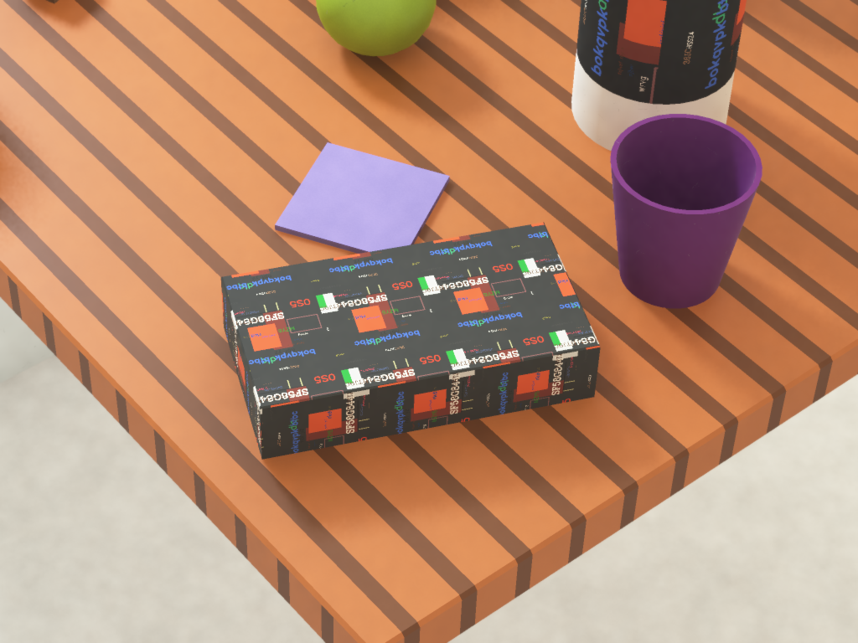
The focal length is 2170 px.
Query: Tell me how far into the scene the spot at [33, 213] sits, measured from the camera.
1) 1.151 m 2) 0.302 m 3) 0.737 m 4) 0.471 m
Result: 1)
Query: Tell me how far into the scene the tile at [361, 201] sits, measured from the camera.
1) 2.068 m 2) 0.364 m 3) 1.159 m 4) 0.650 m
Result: 3)
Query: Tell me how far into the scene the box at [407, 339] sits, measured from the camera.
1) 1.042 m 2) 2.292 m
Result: 1)
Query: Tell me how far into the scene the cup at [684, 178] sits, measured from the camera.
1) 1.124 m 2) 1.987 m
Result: 1)
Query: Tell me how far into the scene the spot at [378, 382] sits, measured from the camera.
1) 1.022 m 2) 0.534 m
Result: 1)
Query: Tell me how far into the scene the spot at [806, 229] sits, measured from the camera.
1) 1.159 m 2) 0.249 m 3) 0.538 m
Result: 1)
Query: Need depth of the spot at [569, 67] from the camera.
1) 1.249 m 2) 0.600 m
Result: 1)
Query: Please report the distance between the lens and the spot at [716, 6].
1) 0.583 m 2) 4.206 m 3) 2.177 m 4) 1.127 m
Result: 4)
